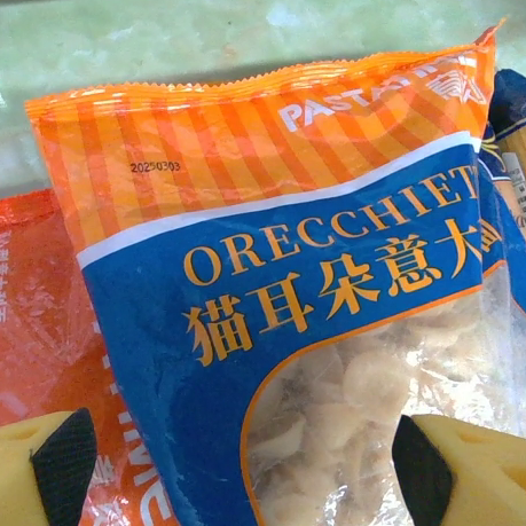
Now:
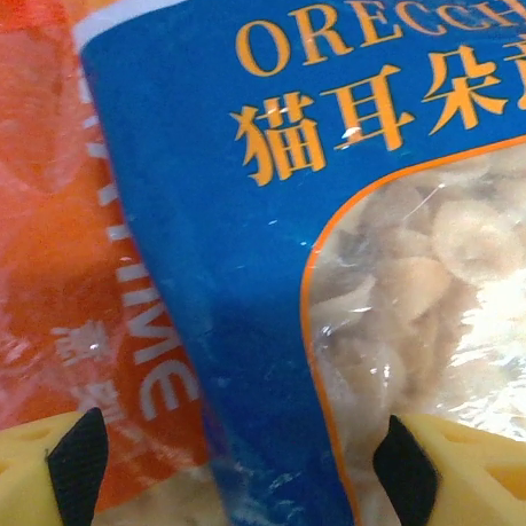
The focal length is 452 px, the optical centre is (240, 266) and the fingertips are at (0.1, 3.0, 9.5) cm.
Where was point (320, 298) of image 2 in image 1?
[256, 441]
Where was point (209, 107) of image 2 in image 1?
[167, 310]
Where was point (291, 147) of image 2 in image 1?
[226, 335]
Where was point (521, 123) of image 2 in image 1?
[393, 305]
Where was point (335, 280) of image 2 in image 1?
[267, 429]
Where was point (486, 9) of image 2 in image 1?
[367, 215]
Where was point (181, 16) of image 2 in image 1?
[146, 248]
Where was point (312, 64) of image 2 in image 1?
[238, 274]
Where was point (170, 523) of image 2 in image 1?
out of view
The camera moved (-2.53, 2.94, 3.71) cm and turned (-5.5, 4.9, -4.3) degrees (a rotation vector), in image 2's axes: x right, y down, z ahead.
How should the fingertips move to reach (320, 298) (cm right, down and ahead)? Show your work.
In image 1: (256, 441)
Lens distortion: small
With the camera's turn undone = (256, 441) rotated by (5.5, -4.9, 4.3) degrees = (206, 392)
Parallax in x = 206 - 320 = -114 px
Pixels from centre = 206 - 240 = -34 px
Depth = (focal length * move right - pixels from centre * move ahead) / parallax = (452 * (-2.53) - (-34) * 3.71) / (-114) = (-1143.56 - (-126.14)) / (-114) = -1017.42 / (-114) = 8.9 cm
Right of the camera = (x - centre x) * depth / focal length = (320 - 240) * 8.9 / 452 = 1.6 cm
Down from the camera = (y - centre y) * depth / focal length = (298 - 266) * 8.9 / 452 = 0.6 cm
Offset = (right, down, depth) - fingertips = (1.6, 0.6, 8.9) - (0.1, 3.0, 9.5) = (1.5, -2.4, -0.6) cm
Between the fingers? no
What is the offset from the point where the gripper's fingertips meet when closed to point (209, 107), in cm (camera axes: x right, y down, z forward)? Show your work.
In image 1: (167, 310)
Lens distortion: small
With the camera's turn undone = (167, 310) rotated by (5.5, -4.9, 4.3) degrees = (126, 260)
Parallax in y = 260 - 107 = 153 px
Pixels from centre = 260 - 266 = -6 px
Depth = (focal length * move down - pixels from centre * move ahead) / parallax = (452 * 2.94 - (-6) * 3.71) / 153 = (1328.88 - (-22.26)) / 153 = 1351.14 / 153 = 8.8 cm
Right of the camera = (x - centre x) * depth / focal length = (209 - 240) * 8.8 / 452 = -0.6 cm
Down from the camera = (y - centre y) * depth / focal length = (107 - 266) * 8.8 / 452 = -3.1 cm
Offset = (right, down, depth) - fingertips = (-0.6, -3.1, 8.8) - (0.1, 3.0, 9.5) = (-0.7, -6.1, -0.7) cm
Between the fingers? no
